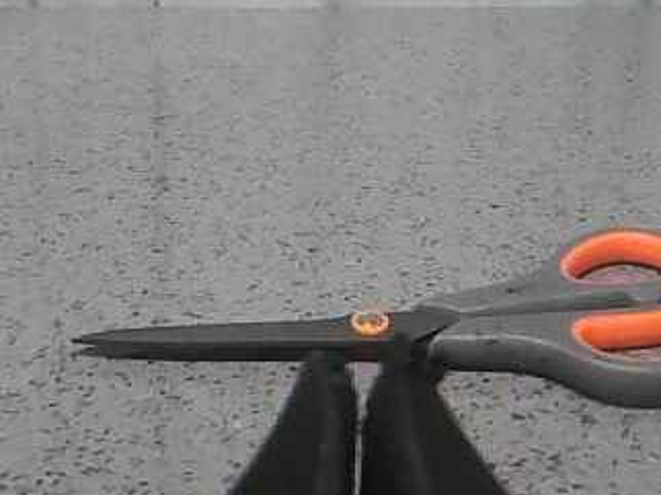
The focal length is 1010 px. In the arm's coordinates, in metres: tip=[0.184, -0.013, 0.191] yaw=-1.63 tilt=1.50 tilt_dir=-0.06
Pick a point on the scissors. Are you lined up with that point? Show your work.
Scissors: pixel (526, 325)
Spot straight below the gripper: below the image
Offset right in the image ≈ 0.049 m
Offset up in the image ≈ 0.139 m
Image right, in the arm's axes = (cos(yaw), sin(yaw)) = (cos(-1.63), sin(-1.63)) = (-0.059, -0.998)
Image up, in the arm's axes = (-sin(yaw), cos(yaw)) = (0.998, -0.059)
Move = offset right × image right + offset up × image up = 0.049 × (-0.059, -0.998) + 0.139 × (0.998, -0.059) = (0.136, -0.057) m
Goal = tip + move = (0.184, -0.013) + (0.136, -0.057) = (0.320, -0.070) m
Length of the move = √(0.136² + (-0.057)²) = 0.147 m
Lined up (within 0.02 m)? 0.147 ≥ 0.02, so no
